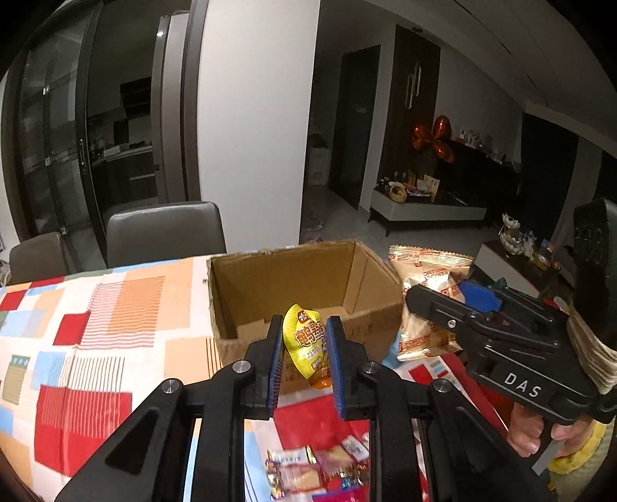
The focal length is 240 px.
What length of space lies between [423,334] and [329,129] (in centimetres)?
359.0

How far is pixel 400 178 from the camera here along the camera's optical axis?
7.577 feet

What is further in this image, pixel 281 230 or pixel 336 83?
pixel 336 83

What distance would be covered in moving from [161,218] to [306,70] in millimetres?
1041

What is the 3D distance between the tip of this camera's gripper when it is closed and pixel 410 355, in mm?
76

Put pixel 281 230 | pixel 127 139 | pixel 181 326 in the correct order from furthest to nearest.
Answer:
pixel 127 139, pixel 281 230, pixel 181 326

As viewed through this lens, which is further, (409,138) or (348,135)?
(348,135)

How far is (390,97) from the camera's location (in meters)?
1.815

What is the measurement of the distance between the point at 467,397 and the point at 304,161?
4.231 feet

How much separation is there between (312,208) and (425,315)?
269.0 cm

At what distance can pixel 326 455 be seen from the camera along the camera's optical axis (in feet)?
0.719

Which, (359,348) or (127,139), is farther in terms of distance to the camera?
(127,139)

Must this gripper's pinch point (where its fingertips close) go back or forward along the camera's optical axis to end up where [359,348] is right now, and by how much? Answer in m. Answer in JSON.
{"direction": "back", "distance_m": 0.038}

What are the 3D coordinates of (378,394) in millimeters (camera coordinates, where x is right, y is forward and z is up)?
(23, 64, -42)

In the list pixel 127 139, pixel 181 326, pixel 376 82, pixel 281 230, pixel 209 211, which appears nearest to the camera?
pixel 181 326

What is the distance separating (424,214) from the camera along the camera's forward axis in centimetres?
229.4

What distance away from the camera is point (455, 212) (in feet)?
8.050

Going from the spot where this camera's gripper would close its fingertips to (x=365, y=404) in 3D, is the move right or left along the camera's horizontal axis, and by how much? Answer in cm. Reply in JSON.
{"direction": "right", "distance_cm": 1.9}

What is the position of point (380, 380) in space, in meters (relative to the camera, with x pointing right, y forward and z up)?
(0.025, 0.070, -0.040)

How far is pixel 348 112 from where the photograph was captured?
2.664m

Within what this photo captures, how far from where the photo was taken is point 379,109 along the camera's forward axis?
2040mm

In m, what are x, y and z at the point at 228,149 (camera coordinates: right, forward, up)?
(-0.397, 1.080, 0.583)

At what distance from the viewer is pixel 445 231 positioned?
260.6cm

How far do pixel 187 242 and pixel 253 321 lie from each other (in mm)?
336

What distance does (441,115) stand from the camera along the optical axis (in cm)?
202.1

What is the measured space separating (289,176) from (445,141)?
6.867 ft

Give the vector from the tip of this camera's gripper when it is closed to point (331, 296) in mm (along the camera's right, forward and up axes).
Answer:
(46, 290, -26)
